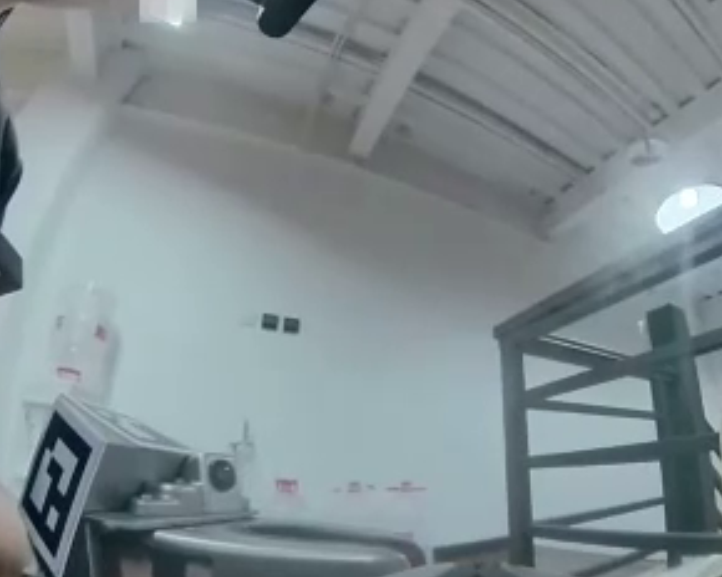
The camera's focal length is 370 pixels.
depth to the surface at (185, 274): 102 inches
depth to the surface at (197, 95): 125 inches
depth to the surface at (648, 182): 120 inches
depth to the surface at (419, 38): 91 inches
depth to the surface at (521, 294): 127 inches
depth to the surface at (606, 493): 96 inches
